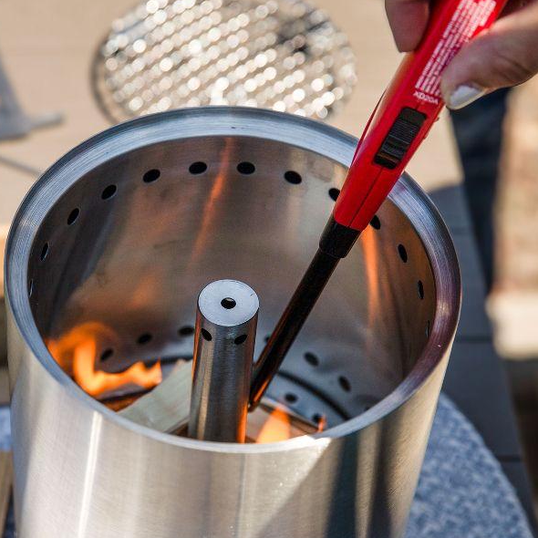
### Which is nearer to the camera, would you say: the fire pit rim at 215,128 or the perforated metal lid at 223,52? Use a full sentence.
Of the fire pit rim at 215,128 and the perforated metal lid at 223,52, nearest the camera position is the fire pit rim.

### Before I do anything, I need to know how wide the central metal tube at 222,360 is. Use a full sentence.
A gripper closing on the central metal tube at 222,360 needs an opening of about 2.3 cm.

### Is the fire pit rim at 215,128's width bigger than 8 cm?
Yep

